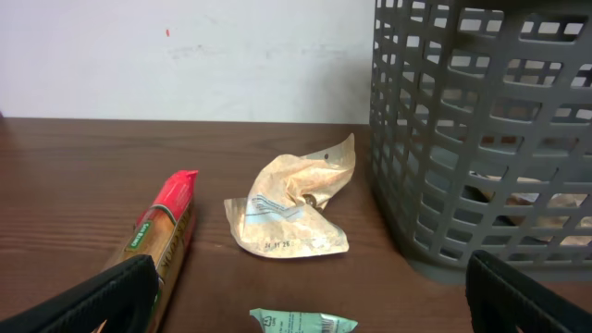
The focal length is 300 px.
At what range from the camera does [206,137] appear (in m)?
0.560

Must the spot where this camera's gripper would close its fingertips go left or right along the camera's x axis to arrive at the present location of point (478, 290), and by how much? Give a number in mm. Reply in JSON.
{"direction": "right", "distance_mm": 42}

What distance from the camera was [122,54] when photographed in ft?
1.829

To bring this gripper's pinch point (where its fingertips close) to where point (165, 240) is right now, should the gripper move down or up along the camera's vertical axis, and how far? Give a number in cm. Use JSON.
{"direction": "down", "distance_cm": 2.9}

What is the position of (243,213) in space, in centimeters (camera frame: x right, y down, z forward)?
(-5.7, 4.9, 31.9)

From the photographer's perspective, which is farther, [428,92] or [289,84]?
[289,84]

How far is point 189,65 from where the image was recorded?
56.9 centimetres

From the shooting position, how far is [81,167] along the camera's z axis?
45.9cm

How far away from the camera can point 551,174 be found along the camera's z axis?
0.206 metres

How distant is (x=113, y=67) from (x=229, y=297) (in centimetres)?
51.7

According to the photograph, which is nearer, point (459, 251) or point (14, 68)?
point (459, 251)

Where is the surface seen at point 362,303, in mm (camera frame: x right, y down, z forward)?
(59, 125, 274)

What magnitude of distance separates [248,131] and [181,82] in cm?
16.3

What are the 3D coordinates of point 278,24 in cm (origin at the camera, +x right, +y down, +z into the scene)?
(-3.3, -25.4, 53.4)

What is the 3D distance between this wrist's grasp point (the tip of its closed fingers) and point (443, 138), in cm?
16.9

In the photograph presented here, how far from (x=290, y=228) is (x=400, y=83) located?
0.173 meters

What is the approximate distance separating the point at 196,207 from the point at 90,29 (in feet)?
1.363

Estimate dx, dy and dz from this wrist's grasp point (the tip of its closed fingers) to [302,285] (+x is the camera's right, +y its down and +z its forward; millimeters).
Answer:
(6, 81, 195)

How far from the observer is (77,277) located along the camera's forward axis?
0.947 feet

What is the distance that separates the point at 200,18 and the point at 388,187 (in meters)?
0.439

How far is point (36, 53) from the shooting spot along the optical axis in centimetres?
55.6

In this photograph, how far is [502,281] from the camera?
6.7 centimetres

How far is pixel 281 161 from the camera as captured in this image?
38.8 cm

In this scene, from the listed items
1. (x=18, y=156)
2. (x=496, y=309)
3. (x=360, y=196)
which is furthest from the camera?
(x=18, y=156)

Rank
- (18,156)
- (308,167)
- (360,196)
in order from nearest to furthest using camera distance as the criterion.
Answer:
1. (308,167)
2. (360,196)
3. (18,156)

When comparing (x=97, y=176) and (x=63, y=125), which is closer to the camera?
(x=97, y=176)

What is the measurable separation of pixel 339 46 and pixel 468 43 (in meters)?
0.408
